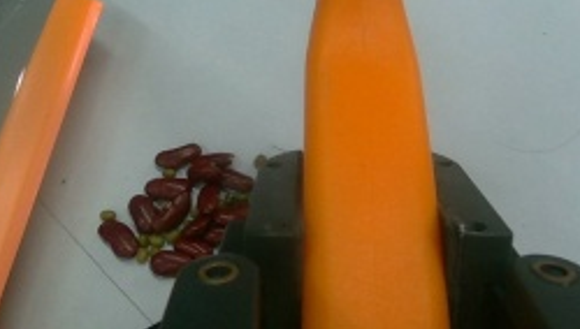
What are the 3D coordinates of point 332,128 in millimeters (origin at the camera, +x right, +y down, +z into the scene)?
(8, -7, 93)

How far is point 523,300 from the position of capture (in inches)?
2.60

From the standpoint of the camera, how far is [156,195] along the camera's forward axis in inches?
7.31

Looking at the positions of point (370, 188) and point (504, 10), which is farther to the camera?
point (504, 10)

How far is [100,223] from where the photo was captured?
0.607 feet

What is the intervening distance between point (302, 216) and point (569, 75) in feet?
0.583

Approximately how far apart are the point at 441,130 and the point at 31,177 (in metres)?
0.151

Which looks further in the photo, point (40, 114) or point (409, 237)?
point (40, 114)

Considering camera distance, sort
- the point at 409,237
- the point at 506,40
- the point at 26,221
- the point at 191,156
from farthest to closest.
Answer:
the point at 506,40, the point at 191,156, the point at 26,221, the point at 409,237

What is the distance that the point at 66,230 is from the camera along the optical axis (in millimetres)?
184

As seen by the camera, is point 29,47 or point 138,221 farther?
point 29,47

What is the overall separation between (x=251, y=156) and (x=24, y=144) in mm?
79

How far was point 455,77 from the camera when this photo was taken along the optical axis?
212 millimetres

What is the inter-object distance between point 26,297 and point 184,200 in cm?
6.1

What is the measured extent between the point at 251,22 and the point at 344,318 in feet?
0.597

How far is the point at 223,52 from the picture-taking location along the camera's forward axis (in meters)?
0.224

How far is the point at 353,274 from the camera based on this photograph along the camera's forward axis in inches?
3.10

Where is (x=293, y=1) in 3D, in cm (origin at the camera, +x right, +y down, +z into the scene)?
(0.2, -7.7, 23.8)

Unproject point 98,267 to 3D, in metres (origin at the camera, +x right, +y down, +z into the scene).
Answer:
(-0.066, 0.036, 0.177)

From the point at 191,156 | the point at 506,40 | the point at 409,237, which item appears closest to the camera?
the point at 409,237

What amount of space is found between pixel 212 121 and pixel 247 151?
0.021m

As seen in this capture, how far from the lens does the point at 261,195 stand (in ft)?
0.295

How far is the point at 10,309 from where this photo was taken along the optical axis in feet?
0.560
